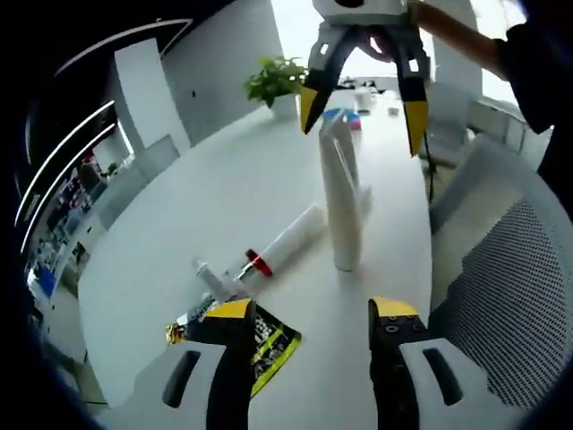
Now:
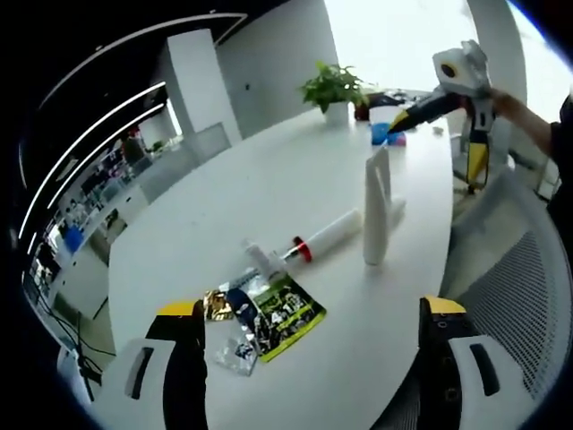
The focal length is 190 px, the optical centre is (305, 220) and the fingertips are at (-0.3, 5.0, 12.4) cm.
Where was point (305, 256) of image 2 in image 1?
[263, 272]
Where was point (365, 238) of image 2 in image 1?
[333, 238]
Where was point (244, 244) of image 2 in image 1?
[195, 265]
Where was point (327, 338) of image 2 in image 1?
[305, 368]
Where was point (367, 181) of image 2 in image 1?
[323, 157]
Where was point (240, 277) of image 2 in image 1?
[197, 305]
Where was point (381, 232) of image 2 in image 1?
[351, 228]
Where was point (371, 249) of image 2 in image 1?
[341, 251]
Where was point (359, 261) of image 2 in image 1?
[329, 268]
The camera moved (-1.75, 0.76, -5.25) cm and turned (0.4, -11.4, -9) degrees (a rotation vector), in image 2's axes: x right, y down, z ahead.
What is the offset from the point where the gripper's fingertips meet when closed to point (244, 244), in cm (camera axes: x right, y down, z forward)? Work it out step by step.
Match in image 1: (195, 265)
Lens distortion: too large to triangulate
Depth ~ 36.1 cm
Right of the camera ~ -12.0 cm
Down from the camera ~ 4.7 cm
From the fingertips = (right, down, depth) - fingertips = (-12.0, 4.7, 36.1) - (-0.3, 5.0, 12.4) = (-11.7, -0.3, 23.7) cm
If I closed now, would that point be between the fingertips? no
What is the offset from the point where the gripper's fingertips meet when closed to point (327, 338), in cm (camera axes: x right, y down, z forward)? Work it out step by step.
Match in image 1: (305, 368)
Lens distortion: too large to triangulate
Depth ~ 21.1 cm
Right of the camera ~ 2.8 cm
Down from the camera ~ 15.3 cm
From the fingertips = (right, down, depth) - fingertips = (2.8, 15.3, 21.1) - (-0.3, 5.0, 12.4) = (3.1, 10.3, 8.7) cm
If I closed now, would that point be between the fingertips? no
